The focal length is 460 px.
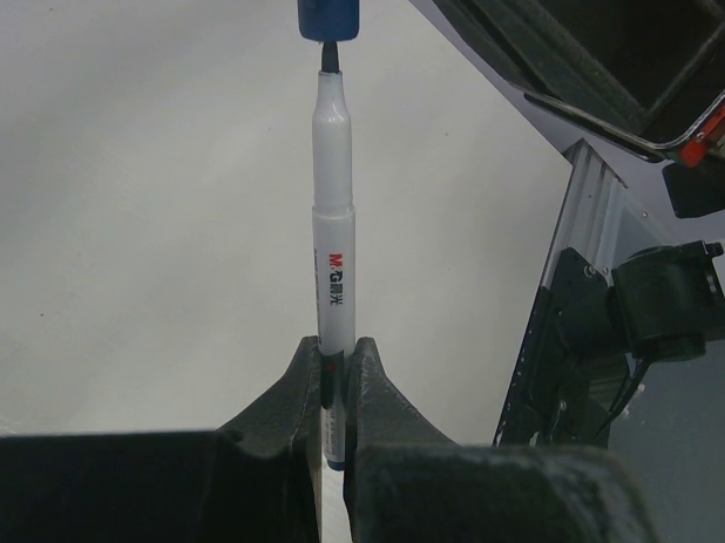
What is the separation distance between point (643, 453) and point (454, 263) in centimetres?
29.7

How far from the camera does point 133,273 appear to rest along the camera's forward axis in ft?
0.917

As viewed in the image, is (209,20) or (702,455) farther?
(702,455)

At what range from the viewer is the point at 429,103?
0.489 metres

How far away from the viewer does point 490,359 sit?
40.6 cm

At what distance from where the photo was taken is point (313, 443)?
78 mm

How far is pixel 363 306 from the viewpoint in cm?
35.7

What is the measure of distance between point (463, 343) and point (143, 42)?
347 millimetres

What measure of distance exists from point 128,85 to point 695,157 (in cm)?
34.3

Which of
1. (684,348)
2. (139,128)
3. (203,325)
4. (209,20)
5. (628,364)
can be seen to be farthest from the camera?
(628,364)

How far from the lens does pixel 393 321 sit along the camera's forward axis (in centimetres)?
36.7

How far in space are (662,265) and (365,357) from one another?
1.079 feet

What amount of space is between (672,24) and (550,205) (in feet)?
1.583

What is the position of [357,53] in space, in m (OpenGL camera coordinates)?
(-0.005, 0.219, -0.456)

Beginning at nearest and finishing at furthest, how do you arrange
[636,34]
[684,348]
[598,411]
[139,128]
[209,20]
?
[636,34] → [139,128] → [684,348] → [209,20] → [598,411]

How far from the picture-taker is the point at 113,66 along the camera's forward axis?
0.319 m

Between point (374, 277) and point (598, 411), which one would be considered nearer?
point (374, 277)

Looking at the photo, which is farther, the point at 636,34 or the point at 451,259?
the point at 451,259

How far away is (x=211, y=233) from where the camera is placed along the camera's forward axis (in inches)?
12.37

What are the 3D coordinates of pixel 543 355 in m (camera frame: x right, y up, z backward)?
(0.172, -0.080, -0.429)

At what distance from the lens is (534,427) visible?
0.400 metres

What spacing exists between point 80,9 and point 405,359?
1.139 ft

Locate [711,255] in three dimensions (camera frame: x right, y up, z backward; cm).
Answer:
(26.5, 1.2, -33.9)
